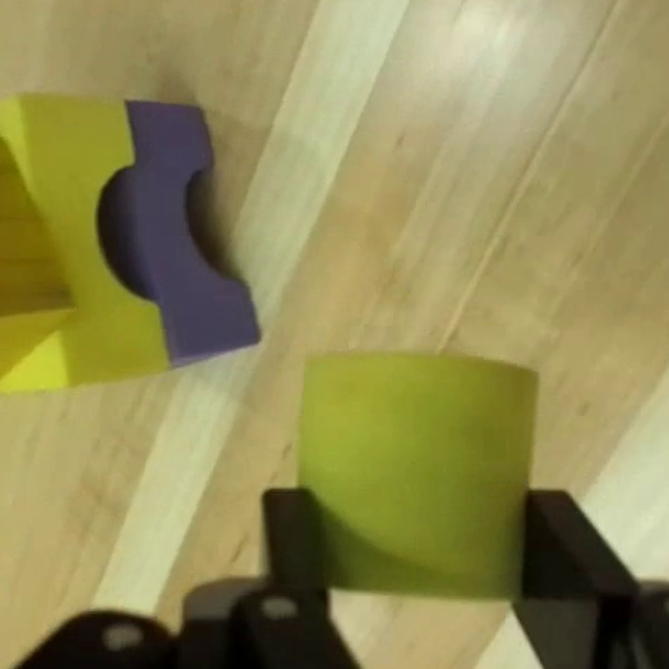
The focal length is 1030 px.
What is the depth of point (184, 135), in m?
0.311
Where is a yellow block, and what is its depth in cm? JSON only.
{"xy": [413, 419], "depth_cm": 15.6}
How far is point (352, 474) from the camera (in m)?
0.159
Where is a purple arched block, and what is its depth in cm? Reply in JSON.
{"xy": [201, 300], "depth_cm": 30.4}
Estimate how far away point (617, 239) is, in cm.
24.5
